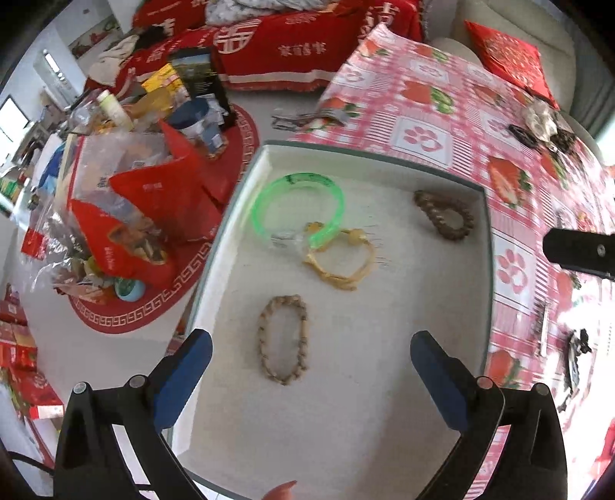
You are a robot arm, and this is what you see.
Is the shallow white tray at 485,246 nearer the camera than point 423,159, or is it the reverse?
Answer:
shallow white tray at 485,246
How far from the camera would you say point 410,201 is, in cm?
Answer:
19.7
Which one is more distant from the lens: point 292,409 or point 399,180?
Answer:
point 399,180
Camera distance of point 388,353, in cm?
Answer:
16.0
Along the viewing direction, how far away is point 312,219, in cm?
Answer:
19.7
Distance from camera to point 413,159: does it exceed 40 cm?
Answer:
No
